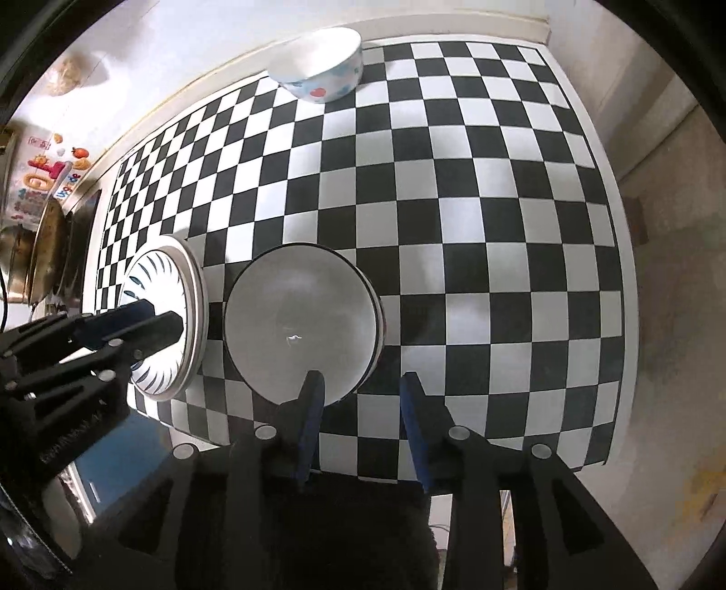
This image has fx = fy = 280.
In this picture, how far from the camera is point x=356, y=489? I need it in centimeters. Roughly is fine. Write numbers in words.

twenty-four centimetres

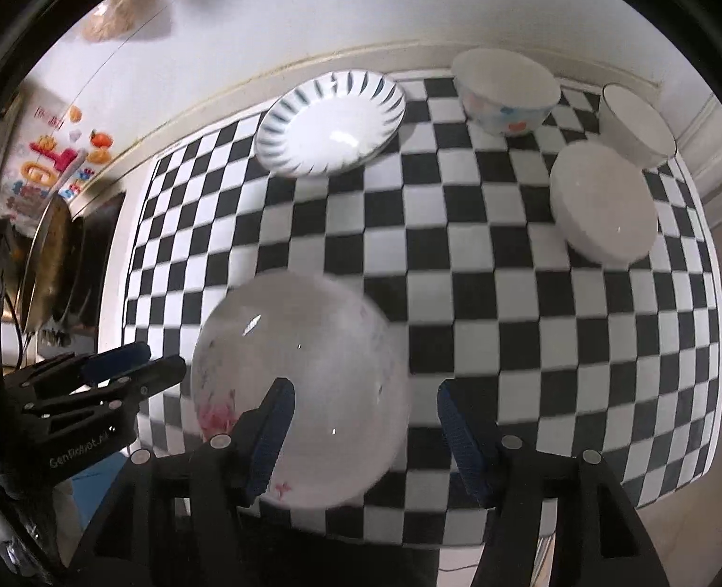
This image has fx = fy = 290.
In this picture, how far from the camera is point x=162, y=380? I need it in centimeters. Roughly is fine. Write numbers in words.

thirteen centimetres

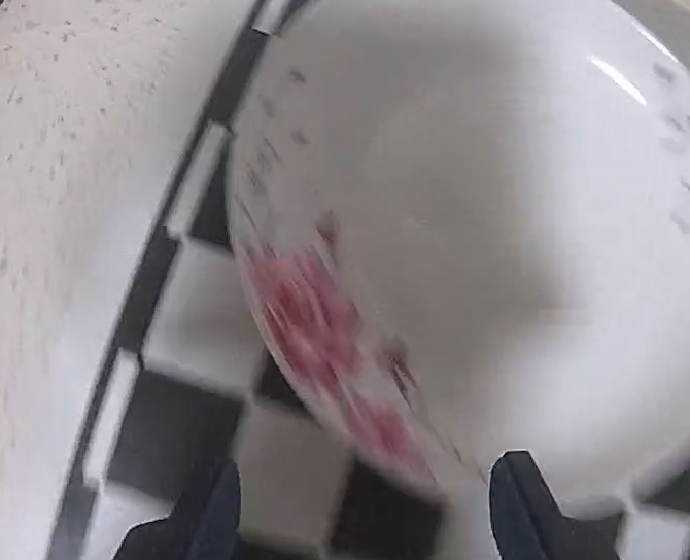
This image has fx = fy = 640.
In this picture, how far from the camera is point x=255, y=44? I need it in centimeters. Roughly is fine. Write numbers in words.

twenty-four centimetres

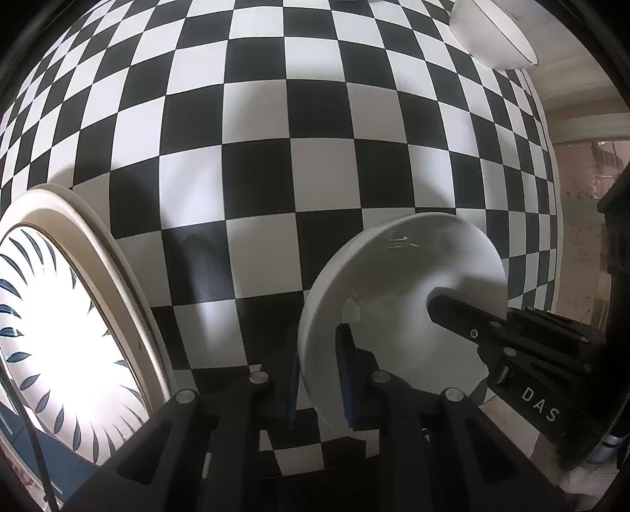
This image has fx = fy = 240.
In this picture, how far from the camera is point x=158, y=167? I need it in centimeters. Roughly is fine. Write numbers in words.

thirteen centimetres

